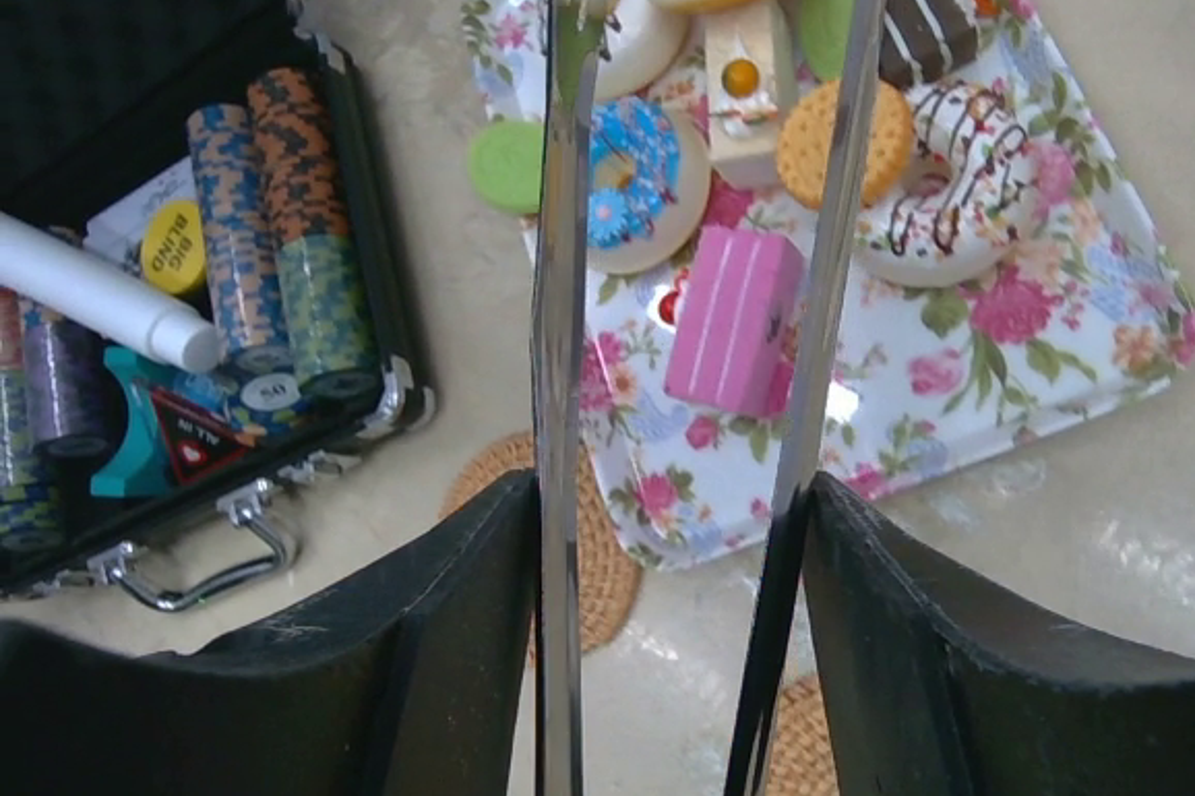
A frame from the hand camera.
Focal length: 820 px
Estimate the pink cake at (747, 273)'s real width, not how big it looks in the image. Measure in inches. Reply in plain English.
The pink cake at (747, 273): about 1.4 in.

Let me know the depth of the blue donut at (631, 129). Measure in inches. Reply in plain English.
I'd estimate 12.3 in.

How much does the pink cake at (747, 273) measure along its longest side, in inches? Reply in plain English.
Best guess, 2.6 in.

